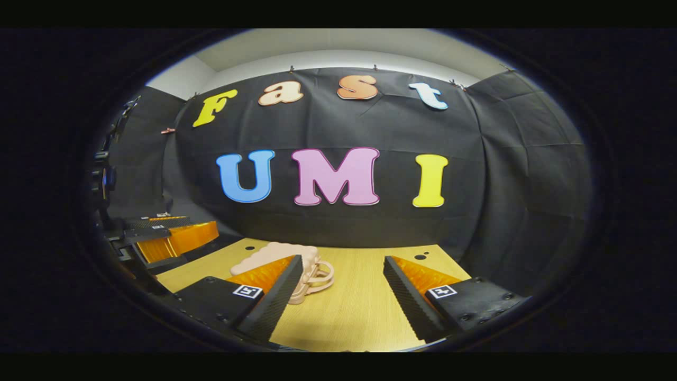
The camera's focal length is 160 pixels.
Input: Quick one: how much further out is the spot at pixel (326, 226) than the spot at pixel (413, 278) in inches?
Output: 25.1 inches.
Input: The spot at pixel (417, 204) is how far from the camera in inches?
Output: 26.2 inches.
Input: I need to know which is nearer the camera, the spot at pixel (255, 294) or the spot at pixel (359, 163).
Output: The spot at pixel (255, 294).
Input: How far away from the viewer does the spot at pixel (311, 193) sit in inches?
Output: 26.5 inches.
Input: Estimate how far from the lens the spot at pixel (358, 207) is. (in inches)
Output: 27.0 inches.
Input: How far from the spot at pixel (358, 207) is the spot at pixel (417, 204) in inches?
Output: 10.7 inches.
